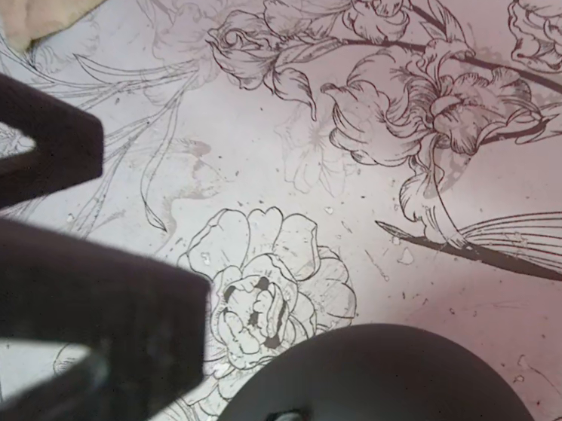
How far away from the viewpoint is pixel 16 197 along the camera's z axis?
14.8 centimetres

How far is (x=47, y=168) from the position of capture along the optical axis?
5.81 inches

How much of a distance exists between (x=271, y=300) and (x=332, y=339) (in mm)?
120

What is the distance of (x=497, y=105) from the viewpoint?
242 mm

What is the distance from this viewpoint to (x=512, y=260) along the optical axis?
21.6cm

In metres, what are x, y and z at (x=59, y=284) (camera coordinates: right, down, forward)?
(-0.021, 0.007, 0.058)

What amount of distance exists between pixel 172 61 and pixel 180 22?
0.95 inches

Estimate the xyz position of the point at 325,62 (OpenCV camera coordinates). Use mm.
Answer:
(27, -75, 293)

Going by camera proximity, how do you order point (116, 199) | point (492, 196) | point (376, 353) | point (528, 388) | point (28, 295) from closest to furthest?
point (28, 295) < point (376, 353) < point (528, 388) < point (492, 196) < point (116, 199)

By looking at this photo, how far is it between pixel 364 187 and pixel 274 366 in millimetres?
134

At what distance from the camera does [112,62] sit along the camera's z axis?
1.178ft

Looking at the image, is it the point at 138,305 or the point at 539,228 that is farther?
the point at 539,228

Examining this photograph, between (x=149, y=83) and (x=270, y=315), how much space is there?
15.8cm

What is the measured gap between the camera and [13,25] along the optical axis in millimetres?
394

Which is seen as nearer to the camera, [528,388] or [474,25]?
[528,388]

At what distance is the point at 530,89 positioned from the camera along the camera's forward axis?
0.237m

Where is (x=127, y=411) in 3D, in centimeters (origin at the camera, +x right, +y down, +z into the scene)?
(-1.7, 2.3, 6.6)

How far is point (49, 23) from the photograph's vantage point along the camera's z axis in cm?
38.5

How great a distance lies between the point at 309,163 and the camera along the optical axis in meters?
0.278

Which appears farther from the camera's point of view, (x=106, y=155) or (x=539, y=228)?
(x=106, y=155)

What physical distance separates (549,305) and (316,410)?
0.134 meters

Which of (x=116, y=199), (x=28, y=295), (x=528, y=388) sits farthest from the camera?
(x=116, y=199)

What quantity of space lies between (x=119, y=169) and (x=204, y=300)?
0.901 feet
